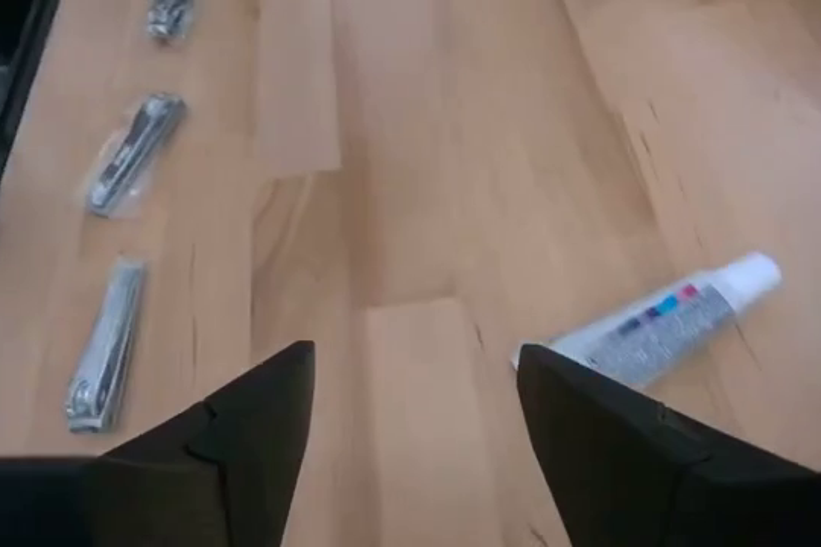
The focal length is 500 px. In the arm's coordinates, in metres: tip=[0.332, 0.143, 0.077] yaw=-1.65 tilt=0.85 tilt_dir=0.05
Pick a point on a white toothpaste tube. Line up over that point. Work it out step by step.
White toothpaste tube: pixel (633, 344)
Spot straight below the gripper: (441, 433)
Gap right in the image ≈ 0.071 m
Gap up in the image ≈ 0.027 m
Image right, in the arm's axes = (cos(yaw), sin(yaw)) = (cos(-1.65), sin(-1.65)) = (-0.079, -0.997)
Image up, in the arm's axes = (-sin(yaw), cos(yaw)) = (0.997, -0.079)
Move = gap right · image right + gap up · image up = 0.071 · (-0.079, -0.997) + 0.027 · (0.997, -0.079) = (0.021, -0.073) m
Goal = tip + move = (0.332, 0.143) + (0.021, -0.073) = (0.353, 0.070) m
Length of the move = √(0.021² + (-0.073)²) = 0.076 m
Lined up before the move (within 0.02 m)? 0.076 ≥ 0.02, so no
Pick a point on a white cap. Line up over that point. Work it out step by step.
White cap: pixel (747, 278)
Spot straight below the gripper: (441, 433)
Gap right in the image ≈ 0.115 m
Gap up in the image ≈ 0.049 m
Image right, in the arm's axes = (cos(yaw), sin(yaw)) = (cos(-1.65), sin(-1.65)) = (-0.079, -0.997)
Image up, in the arm's axes = (-sin(yaw), cos(yaw)) = (0.997, -0.079)
Move = gap right · image right + gap up · image up = 0.115 · (-0.079, -0.997) + 0.049 · (0.997, -0.079) = (0.040, -0.119) m
Goal = tip + move = (0.332, 0.143) + (0.040, -0.119) = (0.372, 0.024) m
Length of the move = √(0.040² + (-0.119)²) = 0.126 m
Lined up before the move (within 0.02 m)? 0.126 ≥ 0.02, so no
